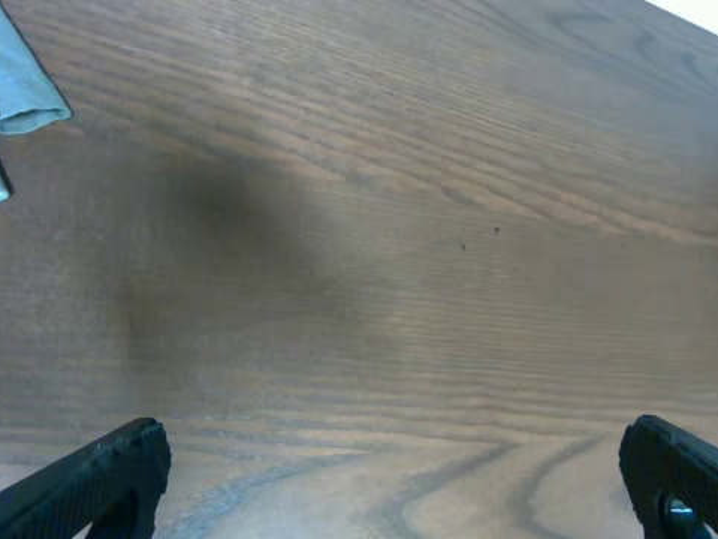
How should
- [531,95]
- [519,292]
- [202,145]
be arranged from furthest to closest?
1. [531,95]
2. [519,292]
3. [202,145]

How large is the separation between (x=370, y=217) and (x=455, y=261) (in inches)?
2.85

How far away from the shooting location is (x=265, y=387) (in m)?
0.285

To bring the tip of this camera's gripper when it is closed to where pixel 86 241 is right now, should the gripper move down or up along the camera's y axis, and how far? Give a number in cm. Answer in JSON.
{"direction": "up", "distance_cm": 4.9}

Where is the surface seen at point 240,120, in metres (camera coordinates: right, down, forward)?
(-0.079, -0.100, 0.334)

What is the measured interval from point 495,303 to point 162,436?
29.9 centimetres

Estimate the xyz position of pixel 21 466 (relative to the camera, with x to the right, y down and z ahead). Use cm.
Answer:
(-15.6, 9.1, 23.6)

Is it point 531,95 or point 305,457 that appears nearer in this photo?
point 305,457

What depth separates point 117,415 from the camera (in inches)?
10.04

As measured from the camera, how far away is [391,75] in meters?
0.396

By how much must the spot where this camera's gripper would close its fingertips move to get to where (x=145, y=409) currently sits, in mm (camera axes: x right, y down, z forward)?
(-117, 39, 166)

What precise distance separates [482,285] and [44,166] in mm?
287

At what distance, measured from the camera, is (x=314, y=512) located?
0.894 feet

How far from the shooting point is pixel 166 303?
281 mm

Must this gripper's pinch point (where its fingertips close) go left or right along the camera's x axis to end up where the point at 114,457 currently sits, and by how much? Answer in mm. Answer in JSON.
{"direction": "left", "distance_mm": 46}

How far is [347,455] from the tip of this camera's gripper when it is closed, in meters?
0.208

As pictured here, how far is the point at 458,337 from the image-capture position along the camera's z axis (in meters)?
0.341

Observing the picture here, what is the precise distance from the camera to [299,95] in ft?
1.173

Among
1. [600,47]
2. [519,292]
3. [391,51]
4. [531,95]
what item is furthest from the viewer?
[600,47]

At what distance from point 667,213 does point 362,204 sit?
341mm

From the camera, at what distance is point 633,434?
0.088 m

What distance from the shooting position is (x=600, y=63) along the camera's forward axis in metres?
0.514

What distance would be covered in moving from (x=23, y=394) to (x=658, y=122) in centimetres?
61.5

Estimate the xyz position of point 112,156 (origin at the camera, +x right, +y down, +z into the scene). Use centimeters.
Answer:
(-14.4, -6.6, 29.6)

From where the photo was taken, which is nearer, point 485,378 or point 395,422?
point 395,422

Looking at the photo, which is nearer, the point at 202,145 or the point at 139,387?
the point at 139,387

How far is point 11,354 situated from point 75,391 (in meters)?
0.034
